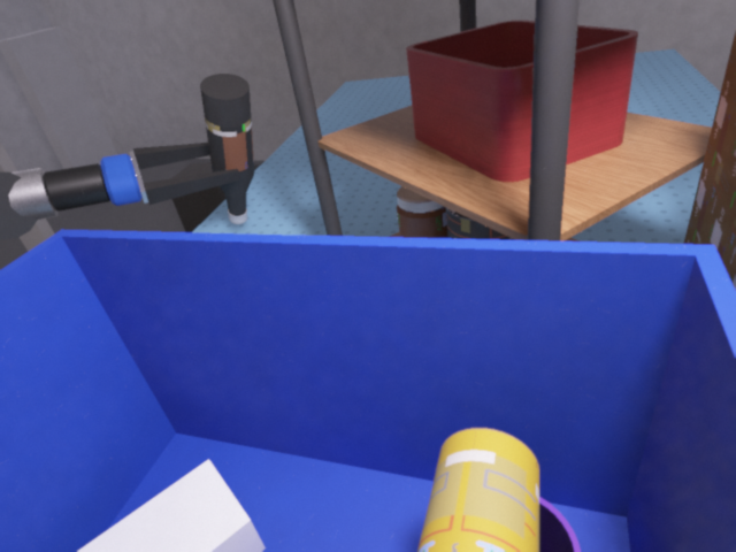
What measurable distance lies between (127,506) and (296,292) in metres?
0.259

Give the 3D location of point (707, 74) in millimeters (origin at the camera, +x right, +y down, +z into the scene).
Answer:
(1273, -756, 1843)

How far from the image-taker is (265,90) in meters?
2.710

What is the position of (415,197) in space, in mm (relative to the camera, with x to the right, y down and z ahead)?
(54, -89, 555)

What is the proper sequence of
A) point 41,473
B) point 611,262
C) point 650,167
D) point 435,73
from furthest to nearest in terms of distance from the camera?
1. point 435,73
2. point 650,167
3. point 41,473
4. point 611,262

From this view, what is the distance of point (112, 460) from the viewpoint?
396 millimetres

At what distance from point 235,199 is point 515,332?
1.869 ft

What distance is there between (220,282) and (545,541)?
0.836 ft

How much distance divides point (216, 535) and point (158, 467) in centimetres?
13.3

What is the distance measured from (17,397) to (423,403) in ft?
0.874

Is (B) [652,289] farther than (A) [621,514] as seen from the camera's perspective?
No

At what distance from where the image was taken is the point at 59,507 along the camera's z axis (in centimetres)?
35.3

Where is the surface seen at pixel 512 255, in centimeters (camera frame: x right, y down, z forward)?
(7.3, -1.0, 24.7)

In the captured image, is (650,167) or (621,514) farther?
(650,167)

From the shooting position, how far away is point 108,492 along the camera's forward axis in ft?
1.293

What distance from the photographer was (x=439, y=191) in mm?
413

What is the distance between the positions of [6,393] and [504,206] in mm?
363

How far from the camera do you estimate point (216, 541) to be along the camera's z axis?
13.00 inches

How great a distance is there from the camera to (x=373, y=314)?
300 millimetres

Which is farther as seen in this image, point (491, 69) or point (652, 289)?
point (491, 69)

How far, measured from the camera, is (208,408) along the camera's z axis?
42.2cm

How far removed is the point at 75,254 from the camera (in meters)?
0.352

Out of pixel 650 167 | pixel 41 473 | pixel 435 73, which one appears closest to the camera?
pixel 41 473
